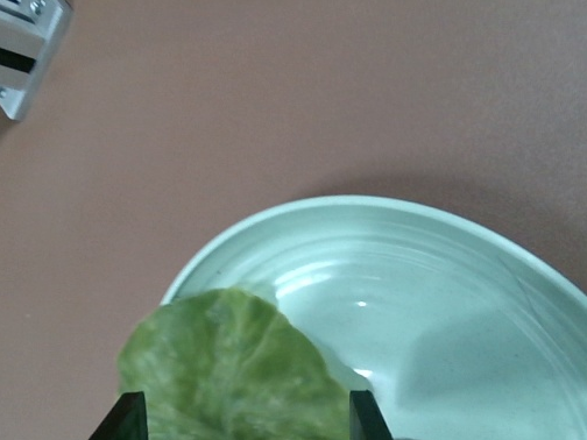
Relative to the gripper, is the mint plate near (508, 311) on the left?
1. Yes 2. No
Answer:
2.
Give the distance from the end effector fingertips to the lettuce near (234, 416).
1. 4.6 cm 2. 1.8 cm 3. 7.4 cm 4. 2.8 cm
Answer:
2.
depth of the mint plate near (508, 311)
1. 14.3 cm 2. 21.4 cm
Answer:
1.
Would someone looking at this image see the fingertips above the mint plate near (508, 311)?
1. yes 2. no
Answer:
2.
